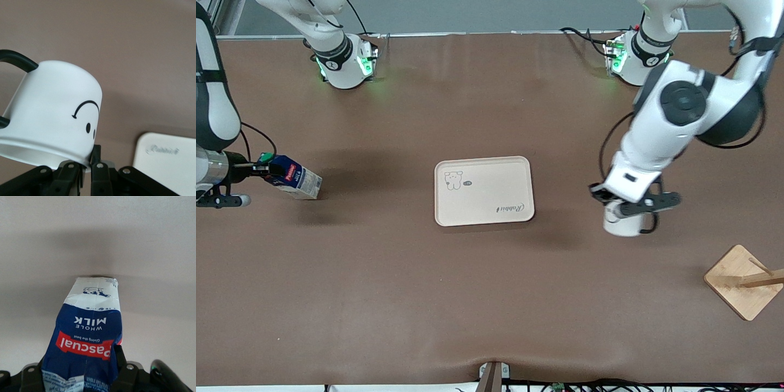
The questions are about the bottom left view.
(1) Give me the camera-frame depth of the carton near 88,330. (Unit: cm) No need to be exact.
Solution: 15cm.
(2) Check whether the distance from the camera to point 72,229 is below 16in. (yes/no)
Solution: Yes.
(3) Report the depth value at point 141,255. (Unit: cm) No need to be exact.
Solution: 28cm.
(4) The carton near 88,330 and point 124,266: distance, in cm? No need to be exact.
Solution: 18cm.
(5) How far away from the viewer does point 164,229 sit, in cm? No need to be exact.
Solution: 26cm.
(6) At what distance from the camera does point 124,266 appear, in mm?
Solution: 293mm.
